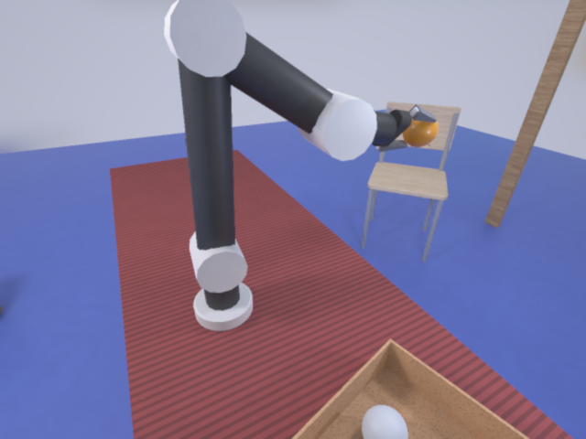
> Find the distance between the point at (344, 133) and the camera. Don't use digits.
Four hundred ninety-five millimetres
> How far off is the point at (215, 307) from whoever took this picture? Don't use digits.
Six hundred sixty-eight millimetres
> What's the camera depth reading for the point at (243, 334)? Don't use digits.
Six hundred sixty-three millimetres
